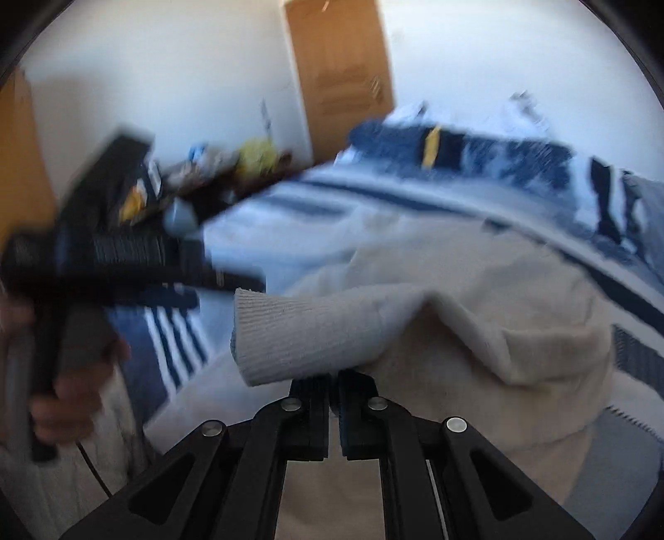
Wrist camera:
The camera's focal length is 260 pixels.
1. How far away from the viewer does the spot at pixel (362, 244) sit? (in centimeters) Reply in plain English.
The estimated depth of the spot at pixel (362, 244) from the camera is 43.1 cm.
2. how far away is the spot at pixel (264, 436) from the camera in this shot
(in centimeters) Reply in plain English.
The spot at pixel (264, 436) lies at roughly 6.0 cm from the camera.
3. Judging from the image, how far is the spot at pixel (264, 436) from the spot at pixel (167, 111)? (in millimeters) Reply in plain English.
From the spot at pixel (264, 436) to the spot at pixel (167, 111) it is 2088 mm.
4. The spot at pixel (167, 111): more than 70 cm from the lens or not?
Yep.
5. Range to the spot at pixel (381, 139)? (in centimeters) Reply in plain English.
The distance between the lens and the spot at pixel (381, 139) is 83.0 cm.
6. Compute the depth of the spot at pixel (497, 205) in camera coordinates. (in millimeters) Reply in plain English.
From the lens, the spot at pixel (497, 205) is about 502 mm away.
